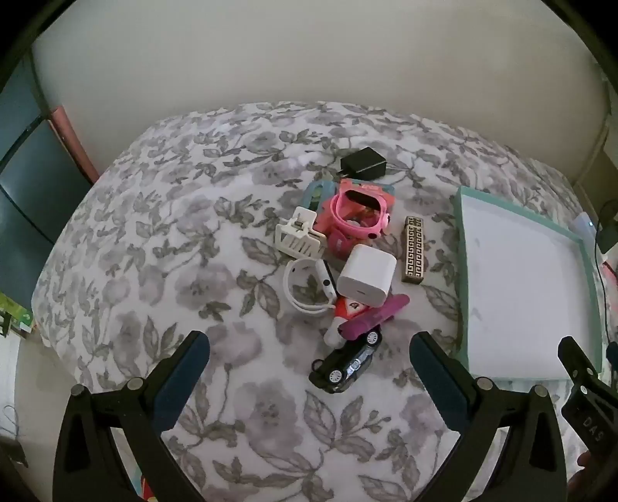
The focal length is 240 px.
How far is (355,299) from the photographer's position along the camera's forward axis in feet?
0.67

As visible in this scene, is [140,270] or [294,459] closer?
[294,459]

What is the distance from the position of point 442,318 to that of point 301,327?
5.62 inches

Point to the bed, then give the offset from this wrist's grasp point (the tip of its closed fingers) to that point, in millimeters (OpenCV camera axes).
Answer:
(162, 216), offset (-228, -111, 188)

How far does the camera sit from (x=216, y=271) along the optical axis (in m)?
0.26

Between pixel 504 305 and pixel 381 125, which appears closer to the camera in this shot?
pixel 504 305

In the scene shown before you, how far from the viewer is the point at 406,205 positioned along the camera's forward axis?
285mm

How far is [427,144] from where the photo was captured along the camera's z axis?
1.150 feet

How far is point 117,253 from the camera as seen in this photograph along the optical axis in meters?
0.30

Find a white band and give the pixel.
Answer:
(309, 286)

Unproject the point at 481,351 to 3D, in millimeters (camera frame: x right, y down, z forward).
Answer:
(179, 89, 184)

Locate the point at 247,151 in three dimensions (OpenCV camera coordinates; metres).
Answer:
(-0.107, -0.202, 0.379)

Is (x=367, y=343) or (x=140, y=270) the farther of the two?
(x=140, y=270)

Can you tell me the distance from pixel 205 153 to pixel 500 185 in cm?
54.1

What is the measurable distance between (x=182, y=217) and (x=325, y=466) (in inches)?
13.99

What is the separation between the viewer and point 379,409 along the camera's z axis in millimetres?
176

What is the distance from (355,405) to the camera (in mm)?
181

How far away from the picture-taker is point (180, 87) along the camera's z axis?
0.49 metres
